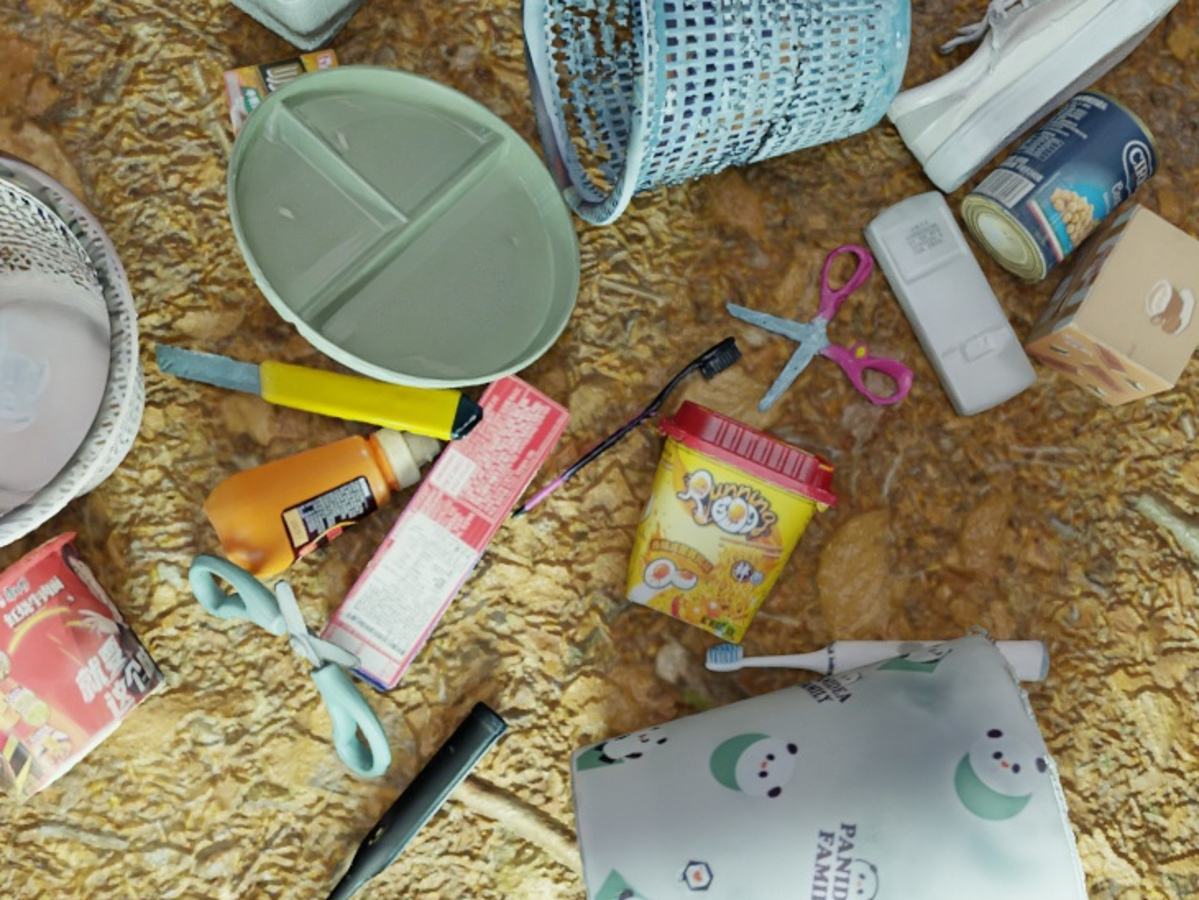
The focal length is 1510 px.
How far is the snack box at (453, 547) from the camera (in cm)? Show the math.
Edges: (543, 394), (356, 675)
Actual size across the view ≈ 21.2 cm
Size in pixels = √((543 - 356)² + (675 - 394)²) = 338 px
Depth = focal length · actual size / size in pixels = 1510 · 21.2 / 338 = 94.7 cm
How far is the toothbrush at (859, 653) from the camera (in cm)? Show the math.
Edges: (704, 662), (1049, 660)
Actual size across the view ≈ 22.3 cm
Size in pixels = √((1049 - 704)² + (662 - 660)²) = 345 px
Depth = focal length · actual size / size in pixels = 1510 · 22.3 / 345 = 97.6 cm
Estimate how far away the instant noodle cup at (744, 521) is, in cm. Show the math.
Edges: (760, 432), (679, 620)
Actual size across the view ≈ 12.8 cm
Size in pixels = √((760 - 679)² + (620 - 432)²) = 205 px
Depth = focal length · actual size / size in pixels = 1510 · 12.8 / 205 = 94.3 cm
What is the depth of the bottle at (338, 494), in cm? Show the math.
Edges: (230, 560), (422, 435)
Actual size across the view ≈ 14.3 cm
Size in pixels = √((422 - 230)² + (560 - 435)²) = 229 px
Depth = focal length · actual size / size in pixels = 1510 · 14.3 / 229 = 94.3 cm
